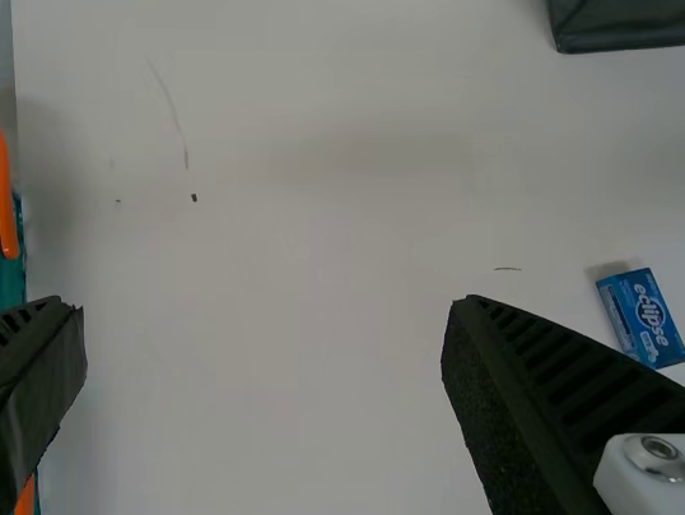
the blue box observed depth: 37.8cm.
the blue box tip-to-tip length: 7.3cm.
